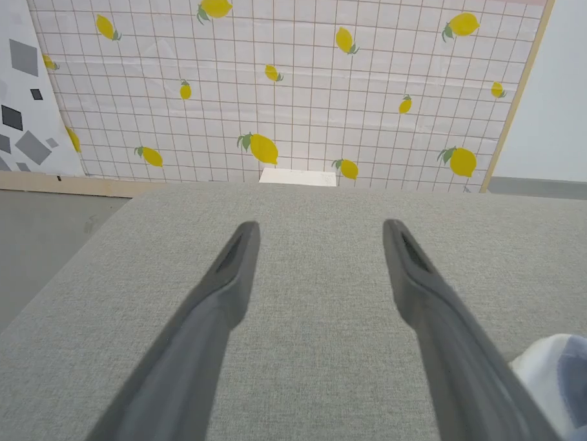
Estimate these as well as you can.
[request] Along the viewing direction, how far away is pixel (x=305, y=407)?
[reply] 19 cm
[request] Which is further off, pixel (x=549, y=332) or pixel (x=439, y=167)?
[reply] pixel (x=439, y=167)
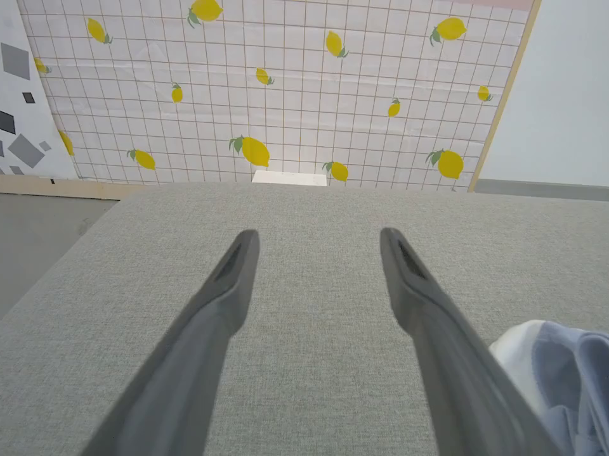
[request] Along the viewing direction, how far away is pixel (x=467, y=23)?
[reply] 68 cm
[request] Which is further off, pixel (x=451, y=154) or pixel (x=244, y=202)?
[reply] pixel (x=451, y=154)
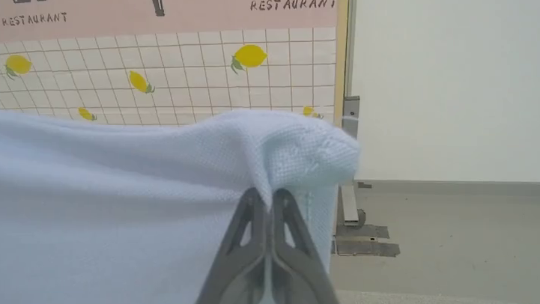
[request] Along the viewing direction, how far away is the white wall at (x=525, y=31)?
[reply] 83 cm
[request] Which is further off, pixel (x=344, y=43) or pixel (x=410, y=245)?
[reply] pixel (x=410, y=245)
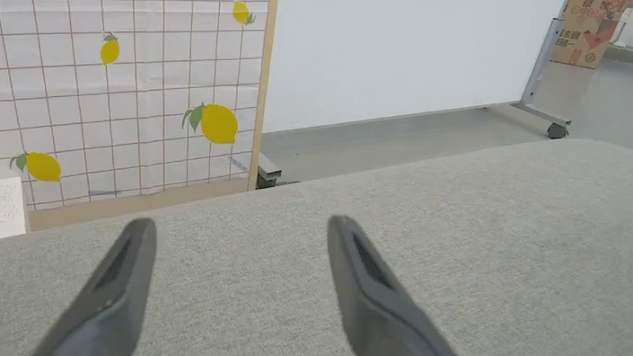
[request] Along the viewing direction, how far away is pixel (x=405, y=78)?
[reply] 130 cm
[request] Which is further off, pixel (x=584, y=66) or pixel (x=161, y=87)?
[reply] pixel (x=584, y=66)
